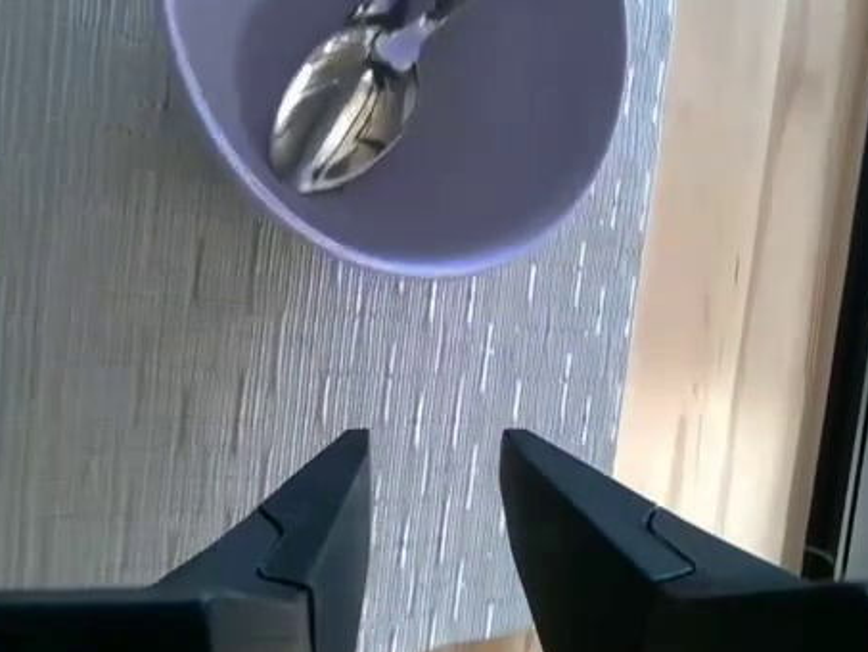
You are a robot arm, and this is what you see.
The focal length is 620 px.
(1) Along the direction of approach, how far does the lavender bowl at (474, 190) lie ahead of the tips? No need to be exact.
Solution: Estimated 13 centimeters.
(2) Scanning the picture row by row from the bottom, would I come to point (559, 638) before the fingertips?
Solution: Yep.
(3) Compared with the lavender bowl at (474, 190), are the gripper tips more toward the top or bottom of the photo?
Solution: The gripper tips are nearer the bottom of the photo than the lavender bowl at (474, 190).
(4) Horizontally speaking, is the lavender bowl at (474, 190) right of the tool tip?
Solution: Yep.
